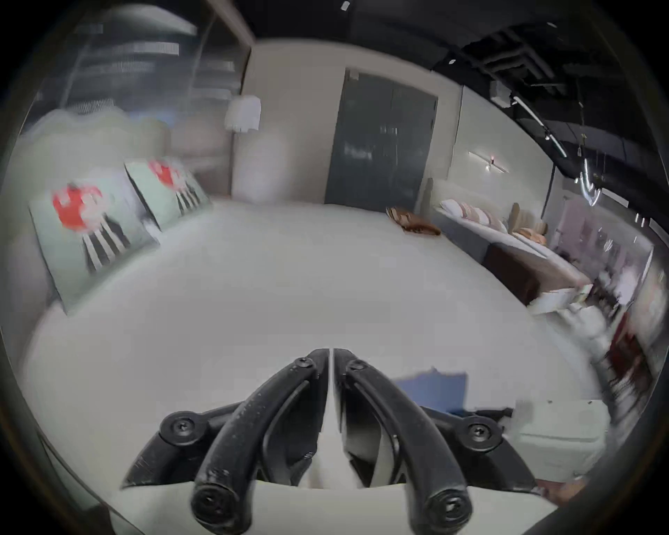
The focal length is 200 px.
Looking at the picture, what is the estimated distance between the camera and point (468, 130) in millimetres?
2281

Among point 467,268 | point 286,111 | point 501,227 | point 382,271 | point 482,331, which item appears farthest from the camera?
point 501,227

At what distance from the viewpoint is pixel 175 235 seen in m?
0.583

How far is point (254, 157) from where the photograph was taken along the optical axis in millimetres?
2297

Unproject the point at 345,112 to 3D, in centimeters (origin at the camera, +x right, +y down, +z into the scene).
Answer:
(14.6, -210.3, 216.2)

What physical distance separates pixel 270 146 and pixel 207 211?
1957mm

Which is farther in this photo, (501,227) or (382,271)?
(501,227)

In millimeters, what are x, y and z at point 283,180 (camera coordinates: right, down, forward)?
(-716, -1196, 2532)

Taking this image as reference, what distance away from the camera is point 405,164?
2592 mm

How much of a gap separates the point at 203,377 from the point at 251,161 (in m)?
2.807

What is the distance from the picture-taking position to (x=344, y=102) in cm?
209.0

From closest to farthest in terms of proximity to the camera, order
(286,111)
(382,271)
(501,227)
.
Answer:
(382,271) < (286,111) < (501,227)

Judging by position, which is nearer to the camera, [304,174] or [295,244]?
[295,244]

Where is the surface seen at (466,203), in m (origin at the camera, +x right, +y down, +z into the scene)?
(2.055, -0.991, 2.578)

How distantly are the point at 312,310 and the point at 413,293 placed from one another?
278 mm

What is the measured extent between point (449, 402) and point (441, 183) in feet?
10.378

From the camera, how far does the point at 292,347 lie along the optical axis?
0.984ft

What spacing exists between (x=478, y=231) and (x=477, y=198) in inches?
58.37

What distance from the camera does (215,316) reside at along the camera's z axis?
1.045ft

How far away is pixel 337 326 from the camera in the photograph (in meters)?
0.357

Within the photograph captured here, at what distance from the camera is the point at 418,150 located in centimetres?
248.5

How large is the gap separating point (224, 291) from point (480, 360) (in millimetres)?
567

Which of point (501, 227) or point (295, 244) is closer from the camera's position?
point (295, 244)
